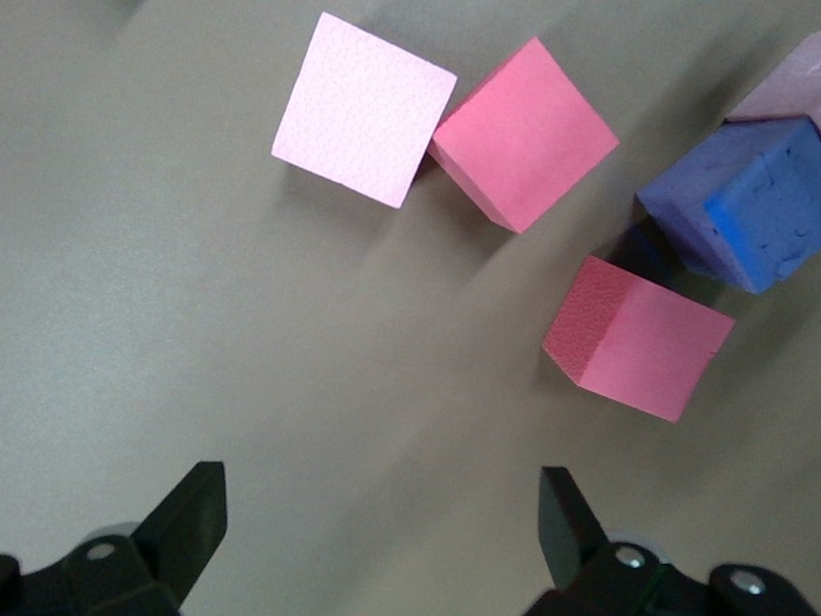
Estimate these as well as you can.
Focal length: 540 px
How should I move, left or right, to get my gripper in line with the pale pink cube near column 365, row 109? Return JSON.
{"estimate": "left"}
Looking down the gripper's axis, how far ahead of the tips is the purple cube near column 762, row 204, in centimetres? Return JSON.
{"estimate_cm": 9.0}
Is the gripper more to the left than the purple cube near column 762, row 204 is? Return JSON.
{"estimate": true}
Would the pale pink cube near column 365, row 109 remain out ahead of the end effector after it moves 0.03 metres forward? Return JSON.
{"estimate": true}
